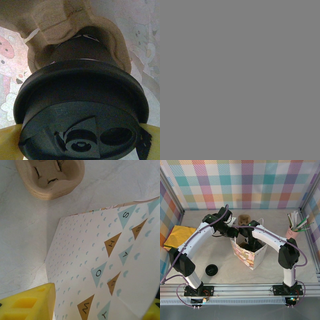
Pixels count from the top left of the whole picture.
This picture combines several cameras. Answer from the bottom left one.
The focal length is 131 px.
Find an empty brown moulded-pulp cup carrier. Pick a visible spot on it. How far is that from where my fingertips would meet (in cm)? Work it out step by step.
Where the fingertips would meet: at (78, 289), depth ≈ 9.3 cm
Empty brown moulded-pulp cup carrier: at (50, 176), depth ≈ 24.6 cm
Forward = object depth - fingertip depth = 24.6 - 9.3 = 15.3 cm
Right of the fingertips ≈ -5.1 cm
Down from the fingertips ≈ -15.6 cm
Straight-line distance = √(forward² + right² + down²) = √(15.3² + (-5.1)² + (-15.6)²) = 22.4 cm
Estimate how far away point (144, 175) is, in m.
0.36
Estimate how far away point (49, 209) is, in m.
0.29
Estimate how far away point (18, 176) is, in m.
0.26
